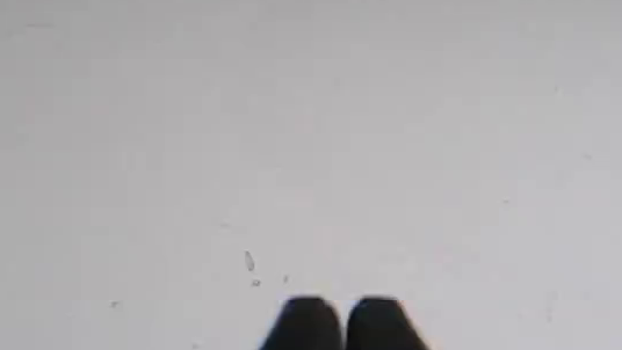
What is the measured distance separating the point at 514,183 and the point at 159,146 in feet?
0.438

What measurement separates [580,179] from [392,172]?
75mm

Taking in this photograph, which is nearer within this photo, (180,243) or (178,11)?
(180,243)

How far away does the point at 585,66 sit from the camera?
1.596 feet

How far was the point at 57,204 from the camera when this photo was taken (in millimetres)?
353

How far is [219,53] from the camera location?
1.484 feet

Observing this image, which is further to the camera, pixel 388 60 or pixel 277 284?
pixel 388 60

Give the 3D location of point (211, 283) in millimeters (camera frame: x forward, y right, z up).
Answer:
(330, -31, -34)

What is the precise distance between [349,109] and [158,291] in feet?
0.444

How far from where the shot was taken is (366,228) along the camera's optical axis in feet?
1.190

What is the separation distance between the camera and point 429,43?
1.596 feet

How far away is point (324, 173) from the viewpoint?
38.7 cm

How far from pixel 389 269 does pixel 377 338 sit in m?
0.243

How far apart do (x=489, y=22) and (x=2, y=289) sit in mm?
287

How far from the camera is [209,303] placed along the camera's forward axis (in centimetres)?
32.2

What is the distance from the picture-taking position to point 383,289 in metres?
0.337

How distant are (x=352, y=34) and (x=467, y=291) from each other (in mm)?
177

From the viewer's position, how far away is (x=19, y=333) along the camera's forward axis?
30.3cm

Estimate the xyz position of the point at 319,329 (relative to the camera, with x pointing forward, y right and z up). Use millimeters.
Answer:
(107, 1, -15)

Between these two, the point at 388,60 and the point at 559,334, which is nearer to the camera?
the point at 559,334

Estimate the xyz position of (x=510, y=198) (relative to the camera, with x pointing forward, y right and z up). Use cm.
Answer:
(38.8, 7.3, -0.9)
